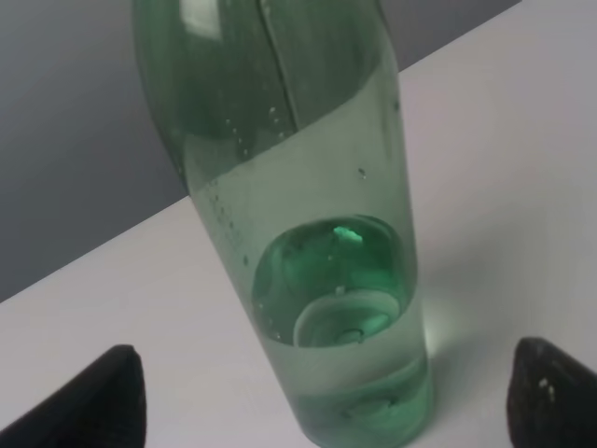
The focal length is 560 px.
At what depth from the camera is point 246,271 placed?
15.6cm

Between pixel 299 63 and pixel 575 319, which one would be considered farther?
pixel 575 319

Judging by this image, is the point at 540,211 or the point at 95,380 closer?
the point at 95,380

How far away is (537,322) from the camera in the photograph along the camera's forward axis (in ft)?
0.79

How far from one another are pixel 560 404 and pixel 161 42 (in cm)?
10.5

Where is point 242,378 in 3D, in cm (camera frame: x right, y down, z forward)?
(-2.7, 6.7, 25.3)

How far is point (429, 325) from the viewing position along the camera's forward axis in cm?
25.3

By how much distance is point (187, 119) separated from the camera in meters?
0.13

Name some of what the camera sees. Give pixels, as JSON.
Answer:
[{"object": "bottle", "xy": [308, 234]}]

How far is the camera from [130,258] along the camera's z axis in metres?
0.34

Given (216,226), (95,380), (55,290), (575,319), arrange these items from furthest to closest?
1. (55,290)
2. (575,319)
3. (216,226)
4. (95,380)

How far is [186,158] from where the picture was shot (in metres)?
0.14

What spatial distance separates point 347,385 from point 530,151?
0.717 ft

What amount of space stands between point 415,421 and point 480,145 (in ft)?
0.66

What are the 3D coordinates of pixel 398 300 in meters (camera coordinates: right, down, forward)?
(0.029, 0.022, 0.175)

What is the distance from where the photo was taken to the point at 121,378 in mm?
112

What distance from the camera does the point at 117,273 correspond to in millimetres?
332

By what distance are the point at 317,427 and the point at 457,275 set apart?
0.11 m
